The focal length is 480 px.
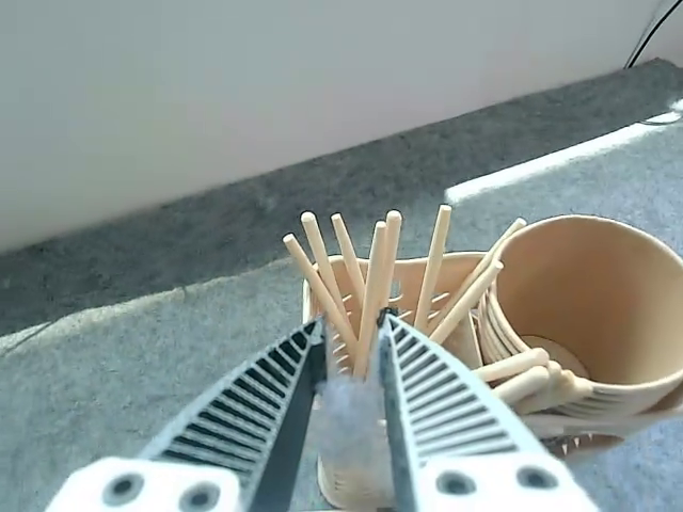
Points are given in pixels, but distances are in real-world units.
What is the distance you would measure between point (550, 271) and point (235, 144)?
0.316m

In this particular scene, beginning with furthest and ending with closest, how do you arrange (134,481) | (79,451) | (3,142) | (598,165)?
(598,165) > (3,142) > (79,451) > (134,481)

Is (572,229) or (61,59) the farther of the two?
(61,59)

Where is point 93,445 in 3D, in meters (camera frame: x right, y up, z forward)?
(-0.162, -0.124, 0.315)

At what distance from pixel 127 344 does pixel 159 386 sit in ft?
0.152

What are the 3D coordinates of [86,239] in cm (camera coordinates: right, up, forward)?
(-22.5, 1.4, 42.7)

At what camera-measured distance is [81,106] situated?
1.173 ft

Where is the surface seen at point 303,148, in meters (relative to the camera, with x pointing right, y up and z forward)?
(-0.038, 0.106, 0.479)

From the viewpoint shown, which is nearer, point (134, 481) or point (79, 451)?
point (134, 481)

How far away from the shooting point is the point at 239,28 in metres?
0.363

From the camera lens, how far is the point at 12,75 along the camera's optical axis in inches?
12.66

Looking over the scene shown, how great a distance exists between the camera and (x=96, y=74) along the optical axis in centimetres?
34.5

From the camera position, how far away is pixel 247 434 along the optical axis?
90mm

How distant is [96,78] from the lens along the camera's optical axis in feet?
1.139

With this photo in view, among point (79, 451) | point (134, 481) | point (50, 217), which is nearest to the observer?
point (134, 481)

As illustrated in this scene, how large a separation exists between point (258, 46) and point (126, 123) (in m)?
0.121

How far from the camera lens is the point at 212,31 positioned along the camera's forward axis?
0.357 metres

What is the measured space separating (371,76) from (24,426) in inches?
15.38

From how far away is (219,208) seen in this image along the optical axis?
0.453 m

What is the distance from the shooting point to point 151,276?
0.402 metres

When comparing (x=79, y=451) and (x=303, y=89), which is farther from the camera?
(x=303, y=89)

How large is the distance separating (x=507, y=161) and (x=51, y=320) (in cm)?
43.8

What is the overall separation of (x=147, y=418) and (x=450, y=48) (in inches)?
16.20
